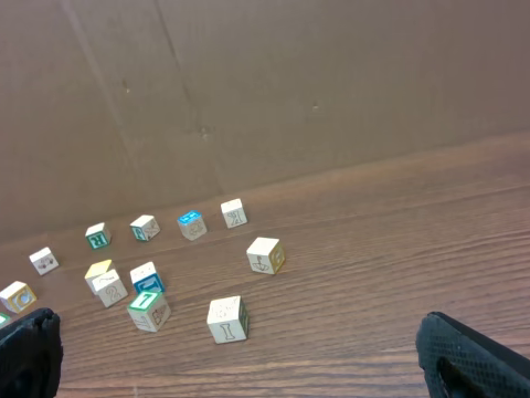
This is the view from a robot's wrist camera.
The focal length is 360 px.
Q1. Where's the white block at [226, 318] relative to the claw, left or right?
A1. left

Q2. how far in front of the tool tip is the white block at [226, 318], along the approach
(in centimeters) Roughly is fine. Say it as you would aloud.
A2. eighteen centimetres

